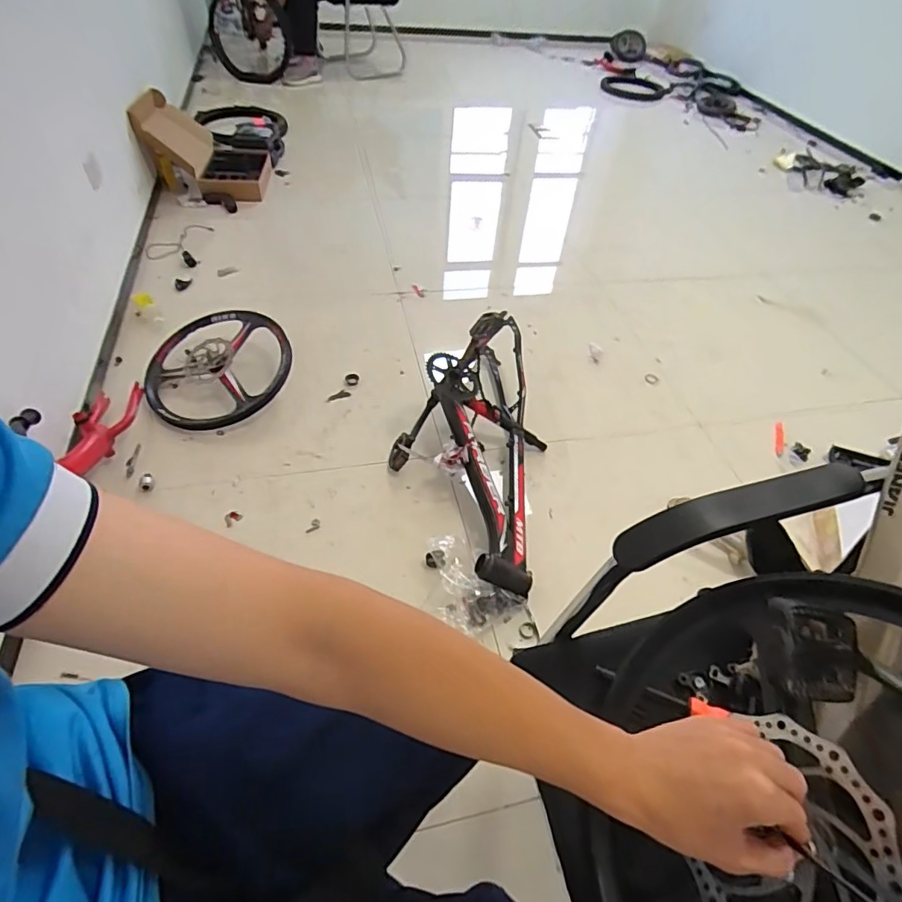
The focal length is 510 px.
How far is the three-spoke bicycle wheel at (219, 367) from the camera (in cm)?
145.7
